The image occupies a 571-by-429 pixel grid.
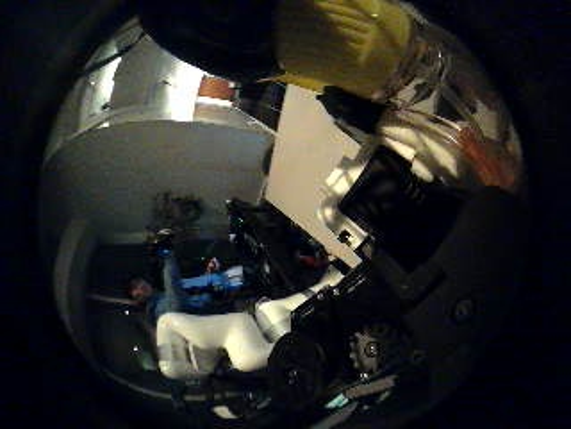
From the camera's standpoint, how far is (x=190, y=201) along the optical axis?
1.719m

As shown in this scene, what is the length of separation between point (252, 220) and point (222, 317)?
68.8 cm

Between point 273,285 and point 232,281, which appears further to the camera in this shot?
point 232,281

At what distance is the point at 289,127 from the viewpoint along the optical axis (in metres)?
0.668

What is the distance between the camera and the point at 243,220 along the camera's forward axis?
91.3 cm

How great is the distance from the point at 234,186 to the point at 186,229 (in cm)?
109.4

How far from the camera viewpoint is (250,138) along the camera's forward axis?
164.2 centimetres

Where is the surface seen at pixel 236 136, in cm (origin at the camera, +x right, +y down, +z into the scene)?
(-60.8, -95.1, 153.5)

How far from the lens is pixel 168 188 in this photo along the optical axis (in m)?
1.442

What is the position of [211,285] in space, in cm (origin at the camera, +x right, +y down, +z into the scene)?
(-42.8, 43.3, 67.4)

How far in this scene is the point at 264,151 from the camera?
6.090ft

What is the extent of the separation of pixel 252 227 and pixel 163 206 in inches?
65.18

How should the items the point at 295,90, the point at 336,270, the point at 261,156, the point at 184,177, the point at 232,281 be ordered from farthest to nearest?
the point at 261,156 → the point at 184,177 → the point at 232,281 → the point at 295,90 → the point at 336,270

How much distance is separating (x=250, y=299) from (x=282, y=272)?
1.600ft

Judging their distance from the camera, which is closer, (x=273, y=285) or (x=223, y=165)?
(x=273, y=285)

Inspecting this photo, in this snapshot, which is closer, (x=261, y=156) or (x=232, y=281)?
(x=232, y=281)

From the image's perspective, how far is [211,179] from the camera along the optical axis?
171.3cm

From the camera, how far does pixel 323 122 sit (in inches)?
18.63

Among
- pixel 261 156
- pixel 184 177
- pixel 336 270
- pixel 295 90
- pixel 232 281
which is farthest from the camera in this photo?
pixel 261 156

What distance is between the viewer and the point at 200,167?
60.48 inches

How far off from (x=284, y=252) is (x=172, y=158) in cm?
170.8

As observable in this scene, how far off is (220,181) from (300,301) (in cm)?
186.5

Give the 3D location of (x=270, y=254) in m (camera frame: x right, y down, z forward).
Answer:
(-0.067, 0.210, 0.636)
